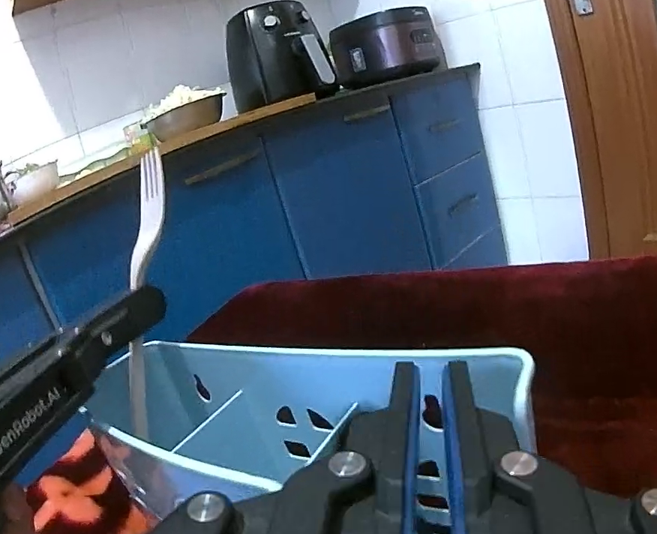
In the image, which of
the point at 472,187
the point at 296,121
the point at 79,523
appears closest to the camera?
the point at 79,523

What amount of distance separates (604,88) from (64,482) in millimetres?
1328

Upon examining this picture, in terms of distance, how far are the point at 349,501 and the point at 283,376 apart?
109mm

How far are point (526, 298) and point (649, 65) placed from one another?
3.246 feet

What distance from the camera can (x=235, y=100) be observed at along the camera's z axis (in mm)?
1139

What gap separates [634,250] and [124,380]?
1.342 m

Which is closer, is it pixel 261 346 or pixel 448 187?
pixel 261 346

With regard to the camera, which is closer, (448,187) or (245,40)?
(245,40)

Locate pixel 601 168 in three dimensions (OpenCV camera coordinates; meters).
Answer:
(0.746, -0.279, 1.094)

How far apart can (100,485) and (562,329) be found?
0.371 metres

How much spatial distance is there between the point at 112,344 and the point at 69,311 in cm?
53.6

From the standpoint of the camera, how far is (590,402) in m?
0.211

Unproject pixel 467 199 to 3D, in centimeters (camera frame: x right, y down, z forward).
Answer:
(40.0, -19.8, 128.2)

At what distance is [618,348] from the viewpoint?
0.239 metres

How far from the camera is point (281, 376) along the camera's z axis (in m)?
0.181

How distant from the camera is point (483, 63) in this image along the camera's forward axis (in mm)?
1214

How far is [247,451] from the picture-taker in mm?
194

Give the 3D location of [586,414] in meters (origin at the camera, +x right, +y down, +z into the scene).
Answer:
(0.132, 0.080, 0.206)

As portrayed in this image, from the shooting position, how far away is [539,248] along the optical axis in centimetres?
136.7

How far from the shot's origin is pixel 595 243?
120.5 centimetres

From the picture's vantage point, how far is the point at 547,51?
1060 millimetres

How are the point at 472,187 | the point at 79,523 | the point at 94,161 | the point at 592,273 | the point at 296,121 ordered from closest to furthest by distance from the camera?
the point at 79,523
the point at 592,273
the point at 296,121
the point at 94,161
the point at 472,187

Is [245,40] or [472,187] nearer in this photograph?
[245,40]
